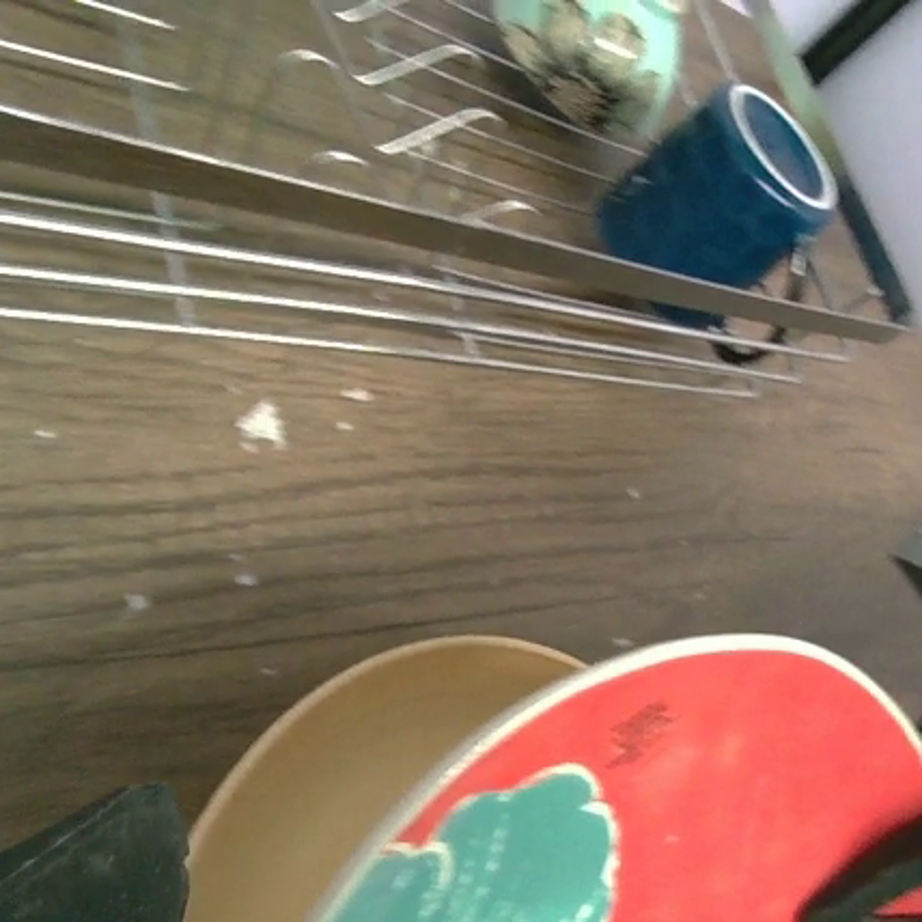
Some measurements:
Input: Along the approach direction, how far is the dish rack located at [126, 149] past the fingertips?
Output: About 11.4 cm.
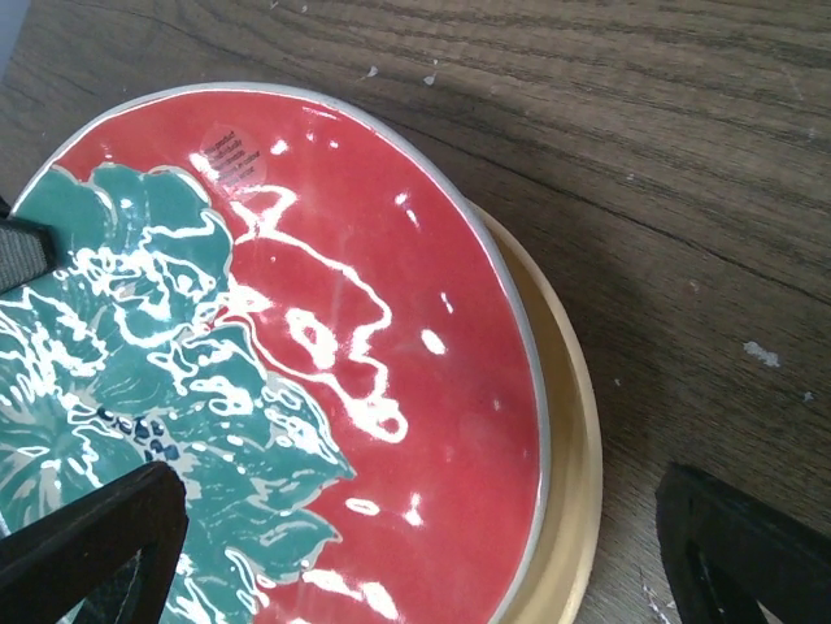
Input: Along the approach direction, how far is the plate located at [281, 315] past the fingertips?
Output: About 8.6 cm.
